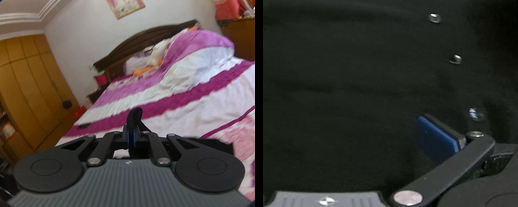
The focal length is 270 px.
**The black button-up cardigan located at <321, 42> is how far from the point at <457, 111>? Answer in centimetres. Digits only.**
11.8

**Please compute the straight-line distance between the point at <469, 97> and the point at <335, 124>. Answer in centimetres. Digits only.**
11.0

**What's the z-distance of the black button-up cardigan located at <321, 42> from the camera? Answer in centimetres. Digits only.**
20.1

**Is the camera more than 12 centimetres away from the point at <335, 124>? Return a boolean.**
True

**Estimate depth: the point at <417, 115>. Answer in centimetres. Digits only.**
19.7

**If you stretched a string from the point at <291, 2> straight to the point at <385, 113>, how long would it be? Answer in centimetres. Digits only.**
11.9

**What's the depth to the point at <313, 17>? Answer in centimetres. Digits only.**
20.8

**Need depth of the point at <457, 111> from the camera. Answer in centimetres. Digits only.**
20.8

